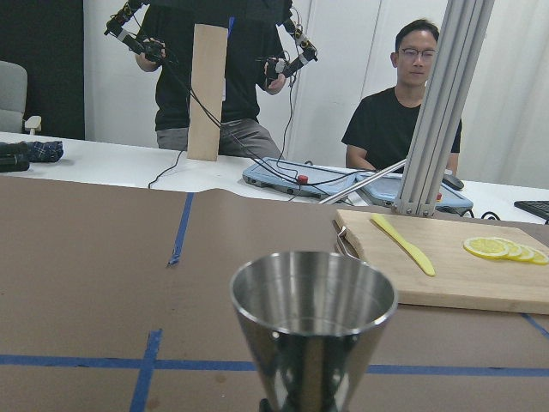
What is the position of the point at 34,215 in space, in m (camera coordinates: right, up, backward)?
(-0.318, -0.009, -0.526)

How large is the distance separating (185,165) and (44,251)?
30.36 inches

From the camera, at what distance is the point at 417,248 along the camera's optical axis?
21.15 inches

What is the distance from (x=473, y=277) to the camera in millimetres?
488

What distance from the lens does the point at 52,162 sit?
104.9 centimetres

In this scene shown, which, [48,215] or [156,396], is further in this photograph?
[48,215]

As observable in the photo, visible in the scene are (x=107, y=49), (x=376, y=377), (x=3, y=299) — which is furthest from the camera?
(x=107, y=49)

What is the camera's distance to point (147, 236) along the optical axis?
51.2cm

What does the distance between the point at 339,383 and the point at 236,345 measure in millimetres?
257

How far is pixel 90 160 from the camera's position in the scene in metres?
1.114

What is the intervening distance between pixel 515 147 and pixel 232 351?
8.764ft

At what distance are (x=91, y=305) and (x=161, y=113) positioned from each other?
1.322 meters

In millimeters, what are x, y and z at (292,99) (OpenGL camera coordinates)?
(108, 688, -2516)

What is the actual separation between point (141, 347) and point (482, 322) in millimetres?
349

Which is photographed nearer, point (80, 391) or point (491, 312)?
point (80, 391)

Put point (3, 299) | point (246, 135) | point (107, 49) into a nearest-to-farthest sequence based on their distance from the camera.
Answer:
point (3, 299), point (246, 135), point (107, 49)

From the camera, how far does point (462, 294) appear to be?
44.4 cm

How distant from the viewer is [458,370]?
0.353 m

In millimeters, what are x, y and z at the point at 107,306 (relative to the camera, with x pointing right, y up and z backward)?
(-155, -92, -370)

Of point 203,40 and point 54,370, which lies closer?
point 54,370

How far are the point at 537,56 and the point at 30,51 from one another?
9.256ft

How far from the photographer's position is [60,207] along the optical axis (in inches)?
21.91

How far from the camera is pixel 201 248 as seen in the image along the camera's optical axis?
0.502 meters
